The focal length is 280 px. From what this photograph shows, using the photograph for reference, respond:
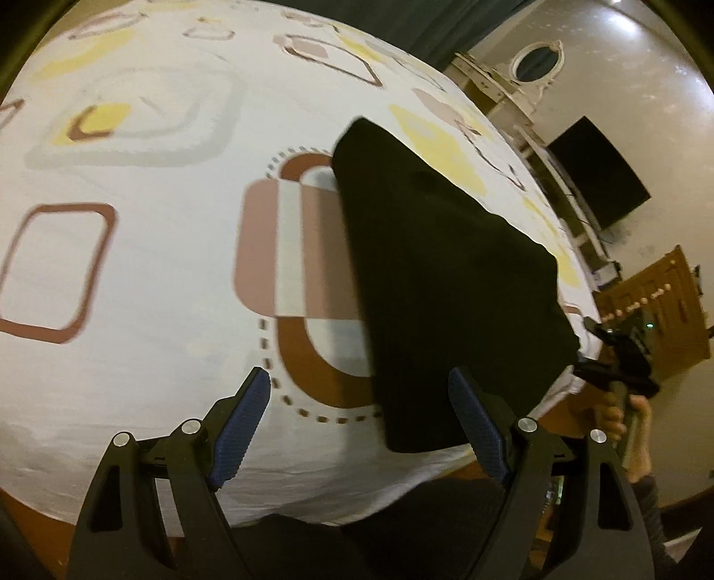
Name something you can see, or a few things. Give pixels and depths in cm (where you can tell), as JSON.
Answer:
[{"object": "wooden cabinet", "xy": [656, 308]}, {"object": "patterned bed sheet", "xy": [147, 277], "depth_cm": 12.6}, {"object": "dark TV", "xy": [598, 174]}, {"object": "black pants", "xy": [437, 286]}, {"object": "oval mirror", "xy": [531, 67]}]

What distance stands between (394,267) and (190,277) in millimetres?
123

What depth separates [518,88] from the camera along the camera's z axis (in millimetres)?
1732

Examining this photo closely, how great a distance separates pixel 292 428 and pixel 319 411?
0.063ft

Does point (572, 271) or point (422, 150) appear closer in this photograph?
point (422, 150)

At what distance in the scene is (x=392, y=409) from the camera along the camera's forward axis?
0.150 m

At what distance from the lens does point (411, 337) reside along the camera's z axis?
5.98 inches

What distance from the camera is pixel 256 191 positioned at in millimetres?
190

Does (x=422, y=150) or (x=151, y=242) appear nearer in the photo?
(x=151, y=242)

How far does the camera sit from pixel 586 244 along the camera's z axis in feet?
4.397

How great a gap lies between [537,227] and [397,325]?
2.015ft

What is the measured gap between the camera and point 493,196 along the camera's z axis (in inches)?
18.10

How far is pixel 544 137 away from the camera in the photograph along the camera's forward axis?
5.612 feet

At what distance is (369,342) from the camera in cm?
18.5

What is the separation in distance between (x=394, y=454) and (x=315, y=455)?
2.20 inches

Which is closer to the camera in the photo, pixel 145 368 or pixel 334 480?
pixel 145 368

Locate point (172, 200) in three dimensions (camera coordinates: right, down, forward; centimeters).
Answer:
(-13.2, -6.9, 15.1)

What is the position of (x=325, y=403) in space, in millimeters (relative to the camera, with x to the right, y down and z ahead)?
(-20, 61, 151)
